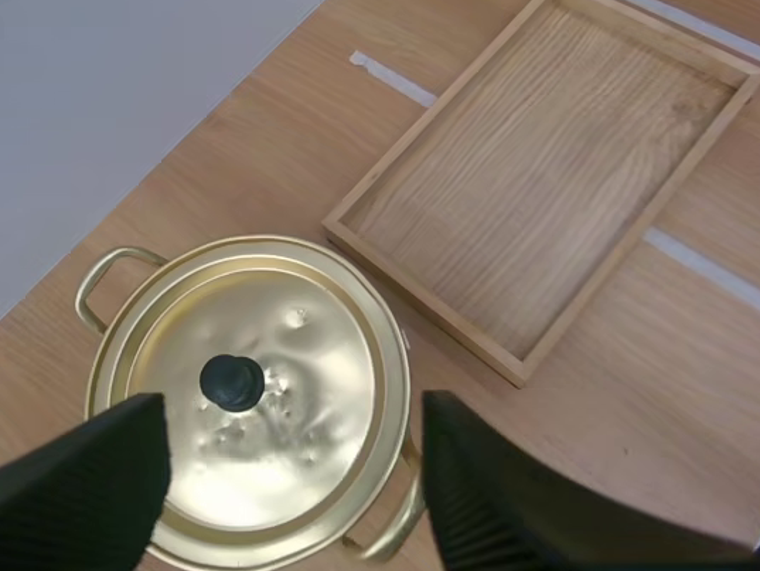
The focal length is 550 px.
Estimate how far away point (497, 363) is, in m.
0.323
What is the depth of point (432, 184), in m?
0.376
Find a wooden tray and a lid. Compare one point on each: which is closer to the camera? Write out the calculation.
Wooden tray: pixel (514, 197), depth ≈ 36.5 cm
Lid: pixel (272, 350), depth ≈ 28.5 cm
Depths: 28.5 < 36.5
Closer: lid
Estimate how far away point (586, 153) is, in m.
0.369
